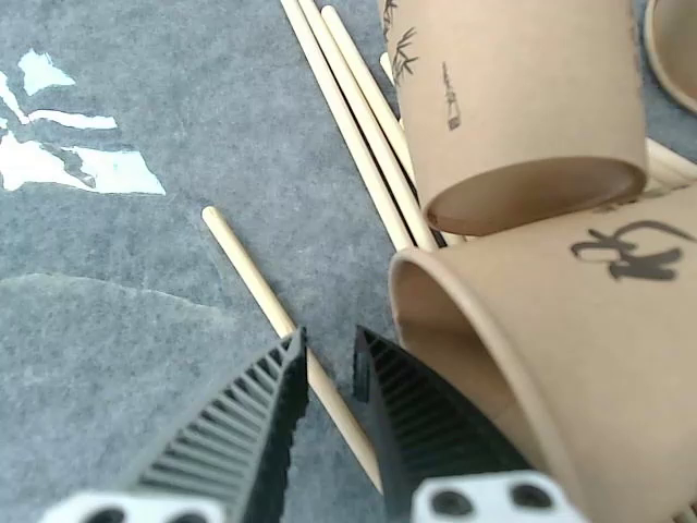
Operator: Depth order question: does pixel [422, 174] come after the single chopstick at pixel [263, 288] going away from the camera? Reply YES or NO.
Robot: NO.
Operator: Say the depth of pixel [102, 177]. Measure in centimetres. Just the number.
Robot: 16.7
Operator: Measure the straight-line distance from the single chopstick at pixel [263, 288] to pixel [102, 177]. Measure in centimetres. Just the number.
Robot: 6.9
Operator: what depth is pixel [256, 413] at
Measure in centimetres. Just the number.
Robot: 9.4
Operator: How distant is pixel [422, 174] from pixel [156, 126]? Measure in centimetres. Just the number.
Robot: 10.0
Operator: Tell me if pixel [156, 126] is nearer to the camera than 42 cm. Reply YES or NO.
Robot: YES.
Operator: Figure out the depth difference between pixel [271, 163] and the closer pixel [536, 284]
Measure in centimetres. Just the number.
Robot: 8.3
